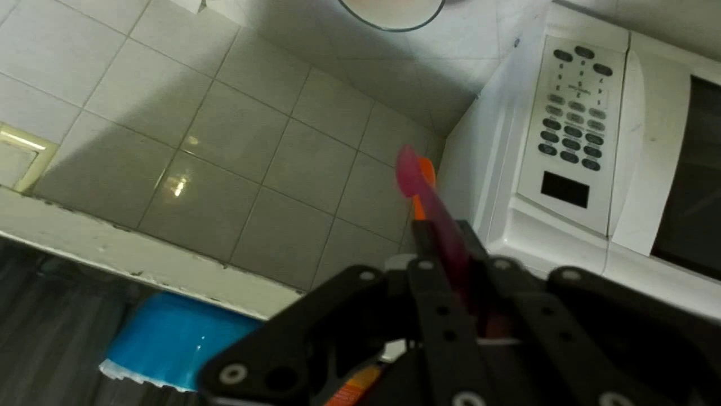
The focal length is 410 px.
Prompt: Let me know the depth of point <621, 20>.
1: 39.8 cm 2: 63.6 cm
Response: 1: 39.8 cm

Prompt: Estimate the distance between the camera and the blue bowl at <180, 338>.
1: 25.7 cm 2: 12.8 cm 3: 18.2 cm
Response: 1: 25.7 cm

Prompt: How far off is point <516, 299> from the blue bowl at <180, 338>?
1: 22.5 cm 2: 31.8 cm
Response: 1: 22.5 cm

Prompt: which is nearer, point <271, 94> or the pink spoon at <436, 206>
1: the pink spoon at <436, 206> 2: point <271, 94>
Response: 1: the pink spoon at <436, 206>

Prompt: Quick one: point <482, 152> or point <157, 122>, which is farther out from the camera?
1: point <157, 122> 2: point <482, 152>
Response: 1: point <157, 122>

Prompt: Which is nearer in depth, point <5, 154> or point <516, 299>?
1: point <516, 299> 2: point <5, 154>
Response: 1: point <516, 299>

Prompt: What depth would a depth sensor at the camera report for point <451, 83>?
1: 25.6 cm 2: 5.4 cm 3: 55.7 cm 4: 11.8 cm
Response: 3: 55.7 cm

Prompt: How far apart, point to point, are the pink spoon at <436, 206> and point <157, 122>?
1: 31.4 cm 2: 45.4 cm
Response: 2: 45.4 cm

